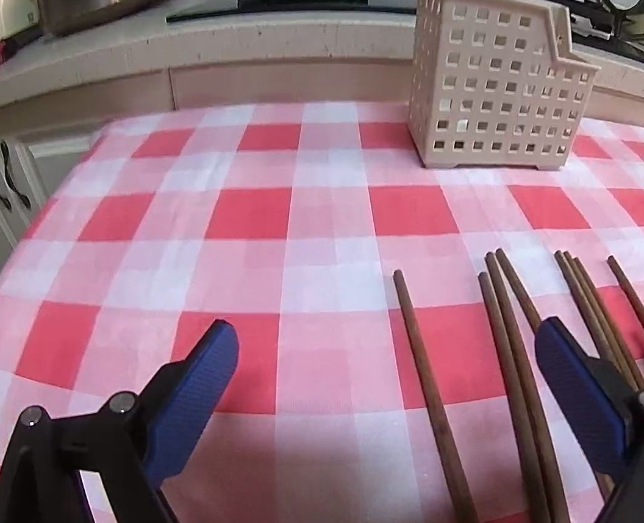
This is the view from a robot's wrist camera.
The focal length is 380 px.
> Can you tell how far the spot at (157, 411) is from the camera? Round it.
8 cm
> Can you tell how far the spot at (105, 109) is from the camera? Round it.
40 cm
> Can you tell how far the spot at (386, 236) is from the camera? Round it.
24 cm
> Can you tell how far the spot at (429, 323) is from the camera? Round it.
19 cm
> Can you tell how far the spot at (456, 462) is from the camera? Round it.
14 cm
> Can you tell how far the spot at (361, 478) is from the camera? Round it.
14 cm
